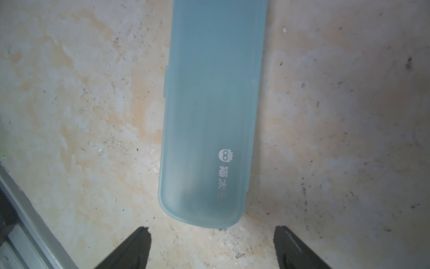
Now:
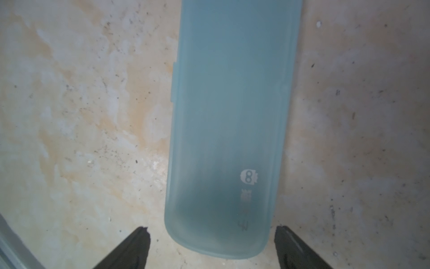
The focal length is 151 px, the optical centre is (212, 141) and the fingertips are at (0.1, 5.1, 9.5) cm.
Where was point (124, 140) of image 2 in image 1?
[128, 131]
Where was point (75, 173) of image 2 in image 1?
[88, 161]
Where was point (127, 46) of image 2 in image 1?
[132, 55]
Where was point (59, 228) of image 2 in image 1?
[73, 208]
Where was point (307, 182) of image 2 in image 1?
[280, 163]
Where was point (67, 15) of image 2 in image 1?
[86, 34]
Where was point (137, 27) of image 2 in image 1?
[139, 40]
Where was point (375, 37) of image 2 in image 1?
[332, 38]
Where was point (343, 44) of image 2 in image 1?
[306, 45]
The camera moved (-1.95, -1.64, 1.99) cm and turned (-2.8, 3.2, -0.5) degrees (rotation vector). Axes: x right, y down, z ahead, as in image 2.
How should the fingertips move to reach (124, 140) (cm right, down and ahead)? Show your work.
Match in image 1: (128, 131)
Lens distortion: small, but non-square pixels can throw off triangulation
Estimated depth: about 12.8 cm
Right of the camera = (x - centre x) * depth / focal length = (124 - 212) * 12.8 / 151 = -7.5 cm
Down from the camera = (y - centre y) * depth / focal length = (140 - 141) * 12.8 / 151 = -0.1 cm
From the fingertips = (right, down, depth) - fingertips = (-7.5, -0.1, 12.8) - (0.1, 5.1, 9.5) = (-7.6, -5.2, 3.3) cm
Would closing now pinch that exact spot? no
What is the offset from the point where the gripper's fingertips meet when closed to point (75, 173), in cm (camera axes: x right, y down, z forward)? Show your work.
Match in image 1: (88, 161)
Lens distortion: small
With the camera's turn undone = (88, 161) rotated by (2.8, -3.2, 0.5) degrees = (74, 153)
Shift in y = 153 - 173 = -20 px
Pixels from centre = 153 - 141 = 12 px
Depth = (focal length * move down - pixels from centre * move ahead) / shift = (151 * (-1.64) - 12 * 1.99) / (-20) = (-247.64 - 23.88) / (-20) = -271.52 / (-20) = 13.6 cm
Right of the camera: about -12.4 cm
Down from the camera: about 2.7 cm
From the fingertips = (right, down, depth) - fingertips = (-12.4, 2.7, 13.6) - (0.1, 5.1, 9.5) = (-12.5, -2.4, 4.1) cm
Would closing now pinch that exact spot? no
